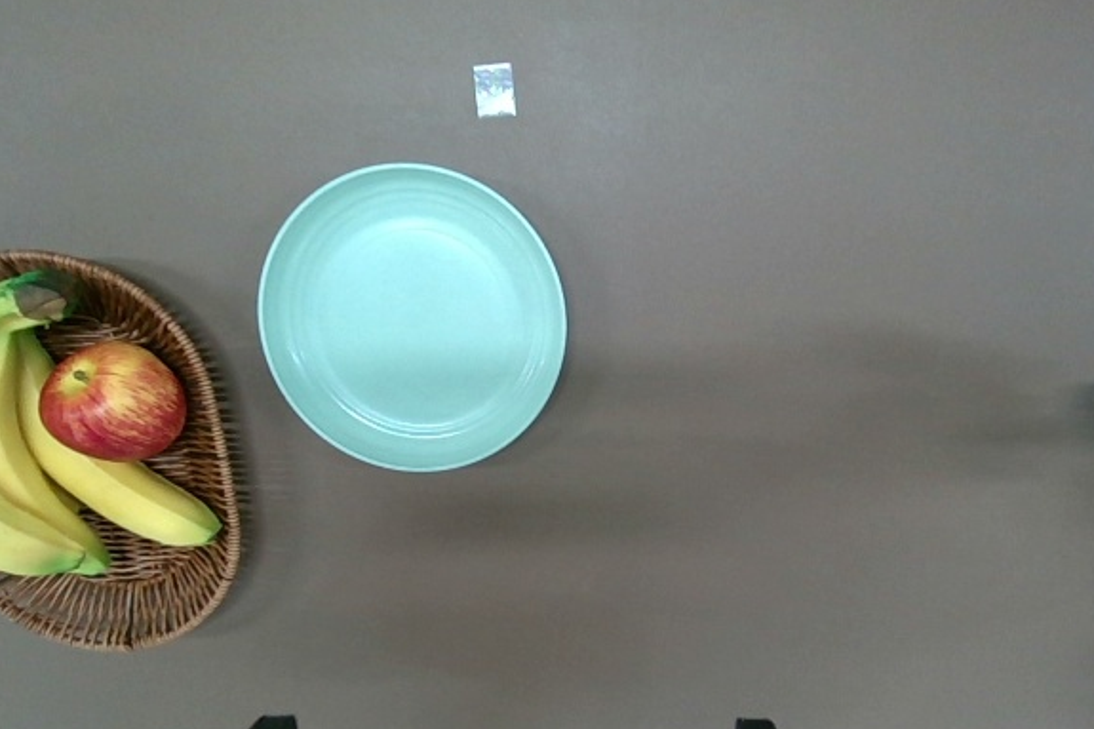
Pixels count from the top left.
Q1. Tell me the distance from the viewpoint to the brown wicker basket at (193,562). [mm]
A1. 539

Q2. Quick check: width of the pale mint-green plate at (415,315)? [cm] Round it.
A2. 20

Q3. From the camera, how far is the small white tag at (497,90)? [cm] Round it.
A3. 46

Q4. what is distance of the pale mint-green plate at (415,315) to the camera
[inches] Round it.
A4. 19

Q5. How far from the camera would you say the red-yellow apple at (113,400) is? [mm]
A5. 436

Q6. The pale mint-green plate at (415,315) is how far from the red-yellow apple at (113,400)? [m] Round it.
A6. 0.19

